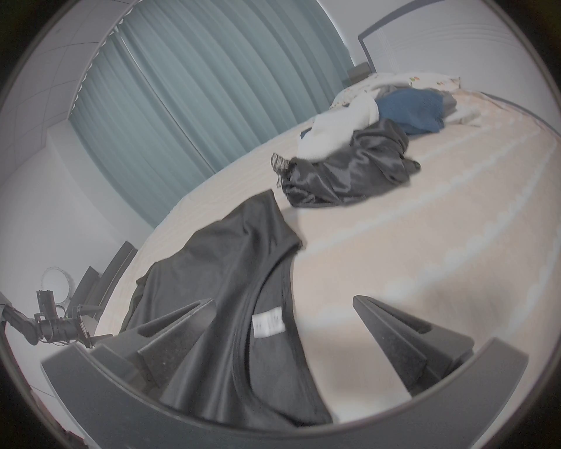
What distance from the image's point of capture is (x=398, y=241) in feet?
0.39

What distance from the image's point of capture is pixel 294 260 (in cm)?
16.4

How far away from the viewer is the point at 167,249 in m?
0.45

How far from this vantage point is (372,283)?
10.8cm

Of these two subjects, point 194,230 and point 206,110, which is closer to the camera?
point 194,230

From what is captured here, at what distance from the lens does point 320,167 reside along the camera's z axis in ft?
0.69

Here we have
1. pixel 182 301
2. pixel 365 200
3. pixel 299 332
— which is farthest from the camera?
pixel 182 301

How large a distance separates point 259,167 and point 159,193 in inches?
76.44

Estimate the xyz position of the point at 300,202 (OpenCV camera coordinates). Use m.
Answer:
(0.031, -0.034, 0.227)

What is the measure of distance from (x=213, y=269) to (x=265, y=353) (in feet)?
0.49

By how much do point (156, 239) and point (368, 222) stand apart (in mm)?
935

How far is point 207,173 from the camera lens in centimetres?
153.8

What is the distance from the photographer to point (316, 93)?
1.06 metres

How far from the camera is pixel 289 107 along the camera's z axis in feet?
3.73

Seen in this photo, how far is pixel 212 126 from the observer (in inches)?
48.20

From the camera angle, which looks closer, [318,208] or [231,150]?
[318,208]

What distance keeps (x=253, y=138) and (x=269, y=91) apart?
1.503 feet

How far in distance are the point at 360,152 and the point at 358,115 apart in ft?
0.27

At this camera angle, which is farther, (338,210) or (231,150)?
(231,150)

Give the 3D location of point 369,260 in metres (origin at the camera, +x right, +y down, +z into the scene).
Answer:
(0.081, 0.032, 0.122)

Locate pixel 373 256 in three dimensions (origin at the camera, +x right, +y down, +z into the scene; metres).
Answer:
(0.085, 0.028, 0.123)

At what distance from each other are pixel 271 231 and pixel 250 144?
1.44m

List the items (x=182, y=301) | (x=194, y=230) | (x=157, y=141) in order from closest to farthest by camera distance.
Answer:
(x=182, y=301) < (x=194, y=230) < (x=157, y=141)
